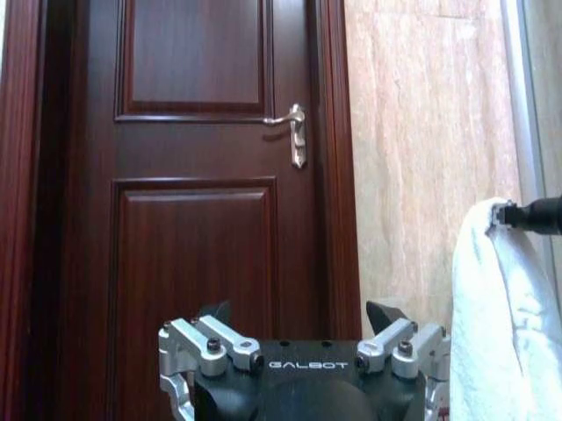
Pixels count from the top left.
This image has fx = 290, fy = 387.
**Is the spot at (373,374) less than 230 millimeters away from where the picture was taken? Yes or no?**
yes

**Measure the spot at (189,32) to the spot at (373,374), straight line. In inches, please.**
36.0 inches or so.

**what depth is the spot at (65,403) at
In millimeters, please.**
Somewhere near 693 millimeters.

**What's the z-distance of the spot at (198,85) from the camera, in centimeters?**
82.7 centimeters or so.

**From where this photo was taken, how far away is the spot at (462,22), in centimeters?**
It's roughly 84.6 centimeters from the lens.

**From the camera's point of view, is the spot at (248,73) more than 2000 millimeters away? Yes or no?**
no

